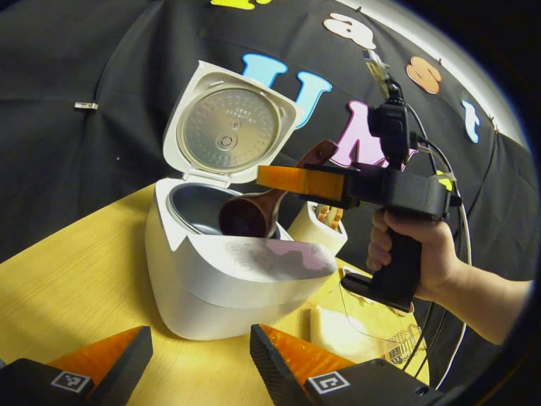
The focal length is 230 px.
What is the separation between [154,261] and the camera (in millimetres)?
274

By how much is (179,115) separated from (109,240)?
0.991 ft

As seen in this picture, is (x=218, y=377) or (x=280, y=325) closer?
(x=218, y=377)

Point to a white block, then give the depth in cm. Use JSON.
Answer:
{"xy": [339, 326], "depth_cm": 41.1}

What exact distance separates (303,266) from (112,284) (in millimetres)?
287

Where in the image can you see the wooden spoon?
(251, 213)

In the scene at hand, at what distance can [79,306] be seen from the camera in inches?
7.63

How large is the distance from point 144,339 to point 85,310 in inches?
8.02

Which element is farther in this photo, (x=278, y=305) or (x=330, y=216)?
(x=330, y=216)

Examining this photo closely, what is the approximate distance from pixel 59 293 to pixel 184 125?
1.224ft

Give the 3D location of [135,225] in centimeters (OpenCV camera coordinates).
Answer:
(-29.8, 5.3, 43.5)

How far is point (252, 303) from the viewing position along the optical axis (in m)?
0.219

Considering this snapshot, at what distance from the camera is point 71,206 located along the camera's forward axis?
2.159 feet

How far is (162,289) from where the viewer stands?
0.234 m

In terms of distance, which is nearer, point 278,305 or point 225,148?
point 278,305

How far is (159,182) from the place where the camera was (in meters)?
0.364

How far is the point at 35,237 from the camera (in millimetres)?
492

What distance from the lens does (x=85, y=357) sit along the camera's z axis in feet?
0.191

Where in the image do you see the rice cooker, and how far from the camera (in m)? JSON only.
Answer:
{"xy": [225, 279], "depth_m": 0.188}

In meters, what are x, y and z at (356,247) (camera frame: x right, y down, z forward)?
(0.387, 0.202, 0.922)
